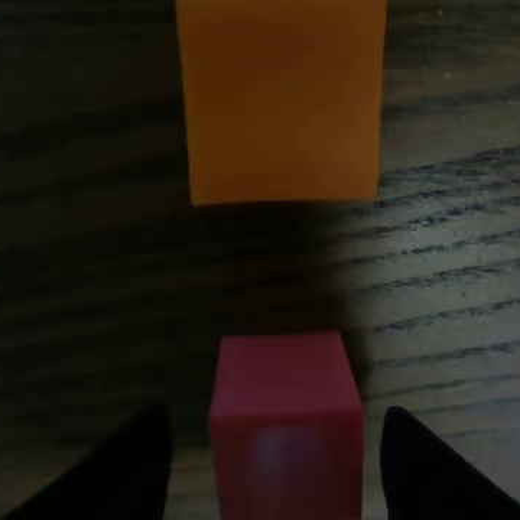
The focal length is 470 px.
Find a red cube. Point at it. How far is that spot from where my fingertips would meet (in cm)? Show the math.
Where the fingertips would meet: at (271, 434), depth ≈ 9.6 cm
Red cube: at (285, 413), depth ≈ 7.7 cm
Ahead = object depth − fingertip depth = 7.7 − 9.6 = -1.9 cm
Right of the fingertips ≈ 0.2 cm
Down from the fingertips ≈ -1.1 cm
Distance = √(ahead² + right² + down²) = √((-1.9)² + 0.2² + (-1.1)²) = 2.2 cm
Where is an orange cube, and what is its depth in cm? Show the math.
Location: (282, 57)
Edges: (185, 102), (380, 102)
Size in the image = 380 − 185 = 195 px
Actual size ≈ 2.5 cm
Depth = focal length × actual size ÷ size in the image = 470 × 2.5 ÷ 195 = 6.0 cm
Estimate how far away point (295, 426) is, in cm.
7.7
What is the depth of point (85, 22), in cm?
7.9
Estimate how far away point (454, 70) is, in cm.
8.4
